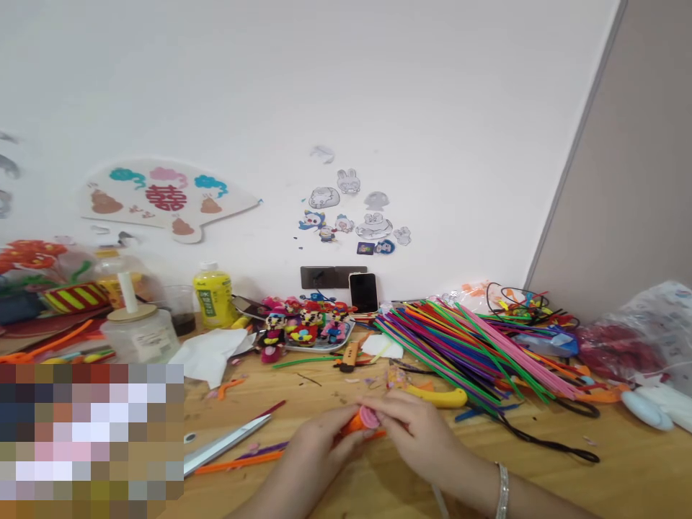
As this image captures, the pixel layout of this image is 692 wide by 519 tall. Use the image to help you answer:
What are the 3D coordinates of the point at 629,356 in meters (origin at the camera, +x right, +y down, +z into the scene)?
(0.500, 0.232, 0.306)

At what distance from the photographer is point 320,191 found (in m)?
0.557

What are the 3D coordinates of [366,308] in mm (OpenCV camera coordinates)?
(68, 198, 707)

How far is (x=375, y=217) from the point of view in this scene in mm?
578

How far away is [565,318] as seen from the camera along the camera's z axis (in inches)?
17.92

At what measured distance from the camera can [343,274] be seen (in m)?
0.639

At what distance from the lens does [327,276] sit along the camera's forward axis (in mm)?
644

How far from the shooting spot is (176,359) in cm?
48.6

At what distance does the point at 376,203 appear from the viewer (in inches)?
22.15

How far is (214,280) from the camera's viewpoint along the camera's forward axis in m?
0.567

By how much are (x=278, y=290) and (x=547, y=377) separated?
2.054ft

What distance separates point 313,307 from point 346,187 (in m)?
0.361

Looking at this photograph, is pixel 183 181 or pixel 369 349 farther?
pixel 183 181

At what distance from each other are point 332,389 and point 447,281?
1208 millimetres

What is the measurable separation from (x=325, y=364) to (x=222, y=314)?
29.7 centimetres

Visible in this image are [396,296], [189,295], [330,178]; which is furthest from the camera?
[396,296]

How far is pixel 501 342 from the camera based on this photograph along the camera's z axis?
1.321 feet

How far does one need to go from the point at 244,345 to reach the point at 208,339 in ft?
0.247

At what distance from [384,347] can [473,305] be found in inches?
11.99

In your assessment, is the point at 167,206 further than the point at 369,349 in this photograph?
Yes

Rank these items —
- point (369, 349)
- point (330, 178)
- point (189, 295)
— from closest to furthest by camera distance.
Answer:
point (369, 349)
point (330, 178)
point (189, 295)

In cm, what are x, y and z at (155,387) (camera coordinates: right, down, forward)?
(-29.2, 27.2, 45.1)
